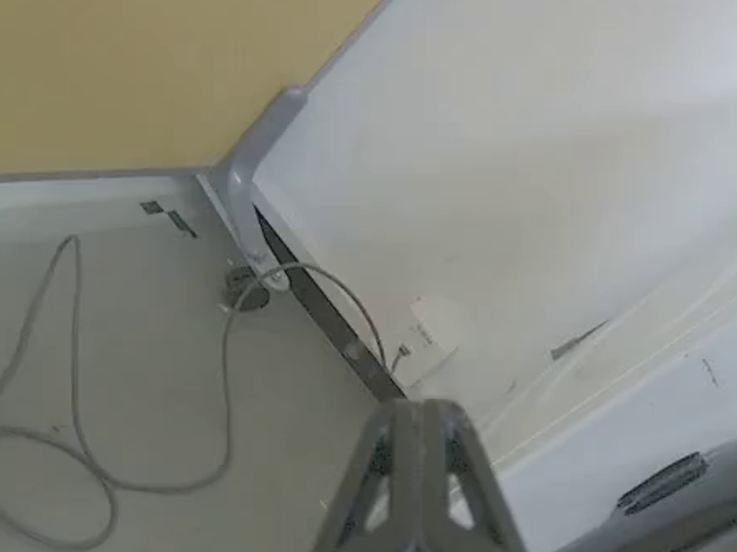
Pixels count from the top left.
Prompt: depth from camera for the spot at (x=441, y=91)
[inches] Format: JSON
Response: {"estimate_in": 43.8}

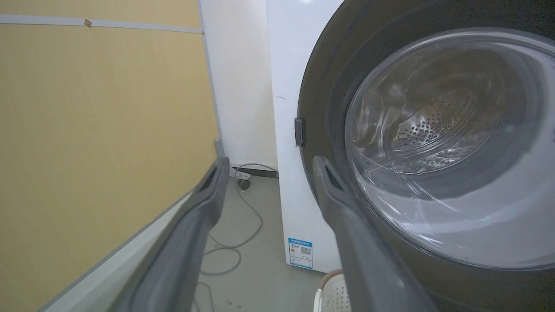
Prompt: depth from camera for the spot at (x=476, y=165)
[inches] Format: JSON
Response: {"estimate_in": 15.8}

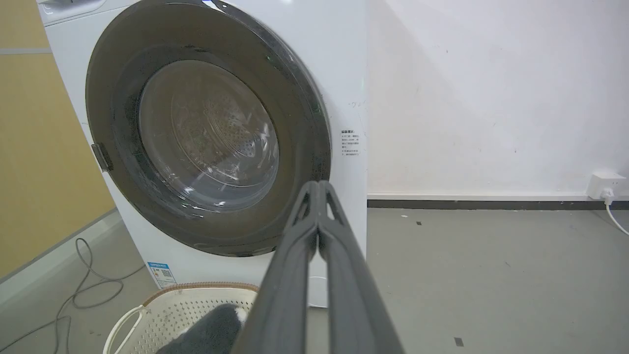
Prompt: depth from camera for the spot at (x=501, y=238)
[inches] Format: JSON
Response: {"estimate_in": 32.2}

